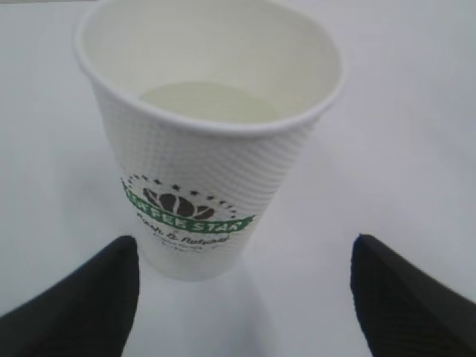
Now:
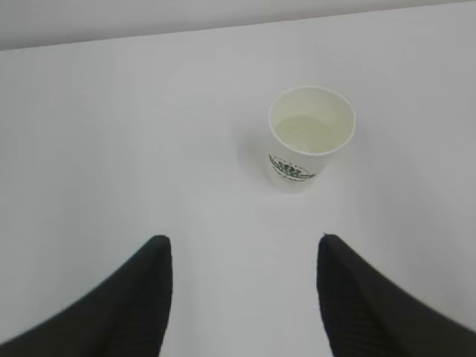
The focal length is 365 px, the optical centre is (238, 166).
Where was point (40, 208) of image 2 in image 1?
out of view
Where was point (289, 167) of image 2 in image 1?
[177, 201]
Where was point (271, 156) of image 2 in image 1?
[124, 182]
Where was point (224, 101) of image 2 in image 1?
[40, 108]
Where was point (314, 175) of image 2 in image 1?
[249, 219]
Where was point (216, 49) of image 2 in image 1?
[35, 33]
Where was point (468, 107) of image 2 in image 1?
[445, 100]
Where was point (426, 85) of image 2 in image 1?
[380, 76]
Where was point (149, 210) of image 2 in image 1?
out of view
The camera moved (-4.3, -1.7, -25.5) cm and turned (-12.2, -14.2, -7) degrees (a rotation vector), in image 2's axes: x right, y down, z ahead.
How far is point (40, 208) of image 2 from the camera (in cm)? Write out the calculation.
Match in image 1: out of view, so can't triangulate
Depth ≈ 42.7 cm
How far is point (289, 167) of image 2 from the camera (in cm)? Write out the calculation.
Match in image 1: (177, 201)
Lens distortion: small
Corrected for the turn = (177, 201) rotated by (12.2, 14.2, 7) degrees = (269, 121)
Disparity in y = 121 − 167 = -46 px
Pixels from centre = 121 − 166 = -45 px
Depth = (focal length × move down − pixels from centre × move ahead) / disparity = (365 × (-1.7) − (-45) × (-25.5)) / (-46) = (-620.5 − 1147.5) / (-46) = -1768 / (-46) = 38.4 cm
